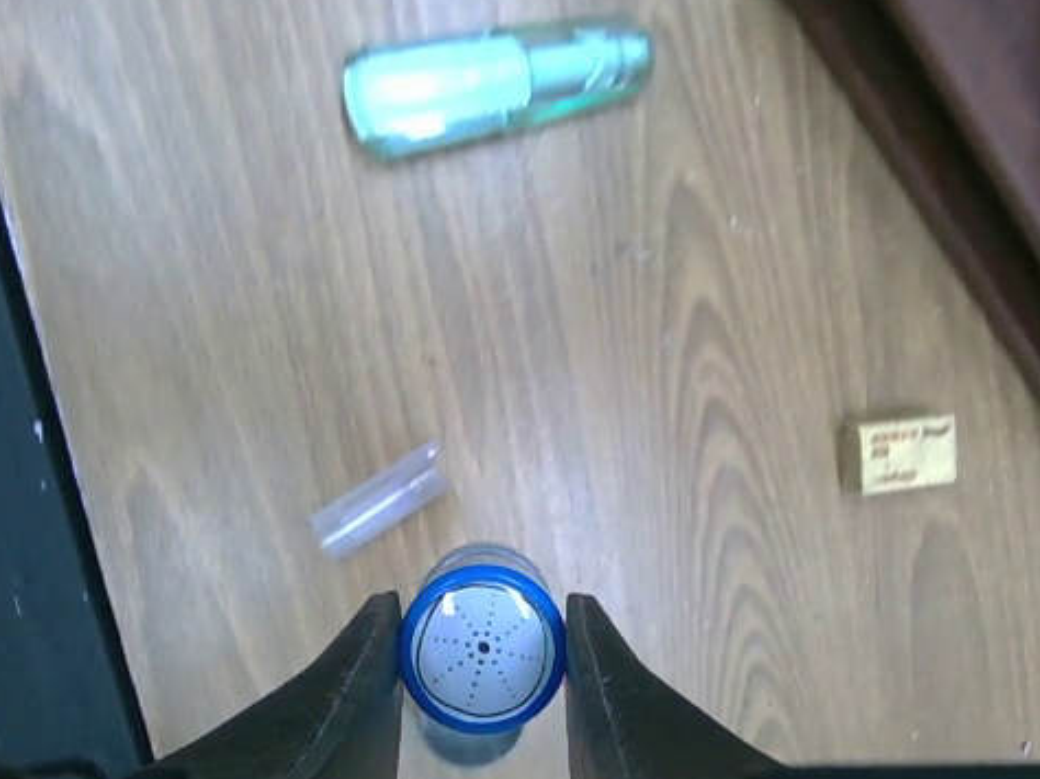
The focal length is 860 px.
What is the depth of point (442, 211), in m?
0.243
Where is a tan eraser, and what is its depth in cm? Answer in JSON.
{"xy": [894, 453], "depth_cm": 26.3}
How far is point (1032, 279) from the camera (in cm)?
26.0
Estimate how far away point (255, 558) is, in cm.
24.9
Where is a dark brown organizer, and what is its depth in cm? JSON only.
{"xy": [1034, 102], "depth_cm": 22.0}
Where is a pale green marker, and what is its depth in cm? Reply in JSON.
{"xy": [431, 95], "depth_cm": 22.4}
